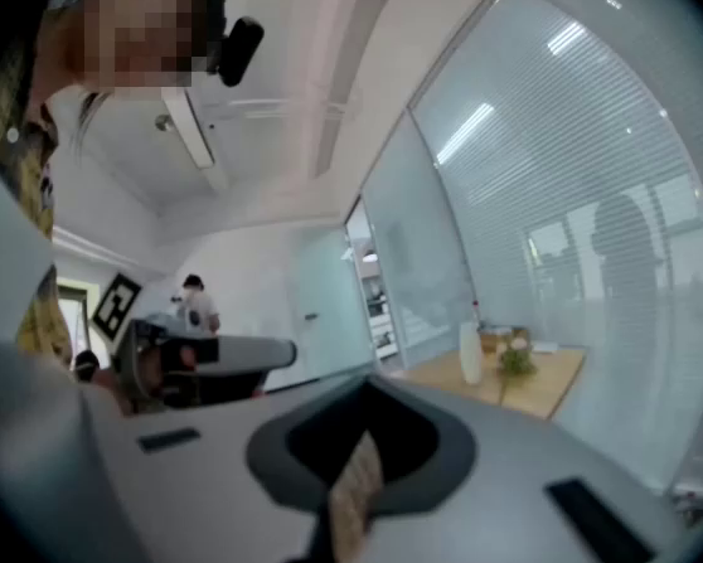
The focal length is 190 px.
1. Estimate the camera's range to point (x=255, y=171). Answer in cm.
284.4 cm
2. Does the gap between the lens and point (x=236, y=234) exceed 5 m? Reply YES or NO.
NO
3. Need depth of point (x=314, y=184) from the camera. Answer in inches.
125.1 in
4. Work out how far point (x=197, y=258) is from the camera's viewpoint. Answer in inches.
96.0 in
